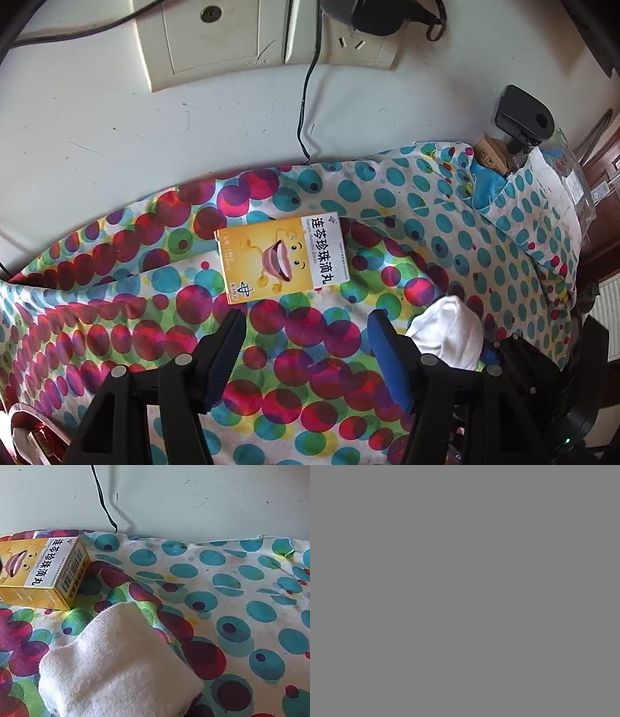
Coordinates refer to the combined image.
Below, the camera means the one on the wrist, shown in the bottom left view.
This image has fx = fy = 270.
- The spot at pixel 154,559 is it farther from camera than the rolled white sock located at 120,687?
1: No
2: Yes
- 2
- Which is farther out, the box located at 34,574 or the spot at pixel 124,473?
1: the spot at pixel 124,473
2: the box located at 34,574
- 1
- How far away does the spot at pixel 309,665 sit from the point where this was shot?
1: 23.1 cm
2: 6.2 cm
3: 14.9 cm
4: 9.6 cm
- 3
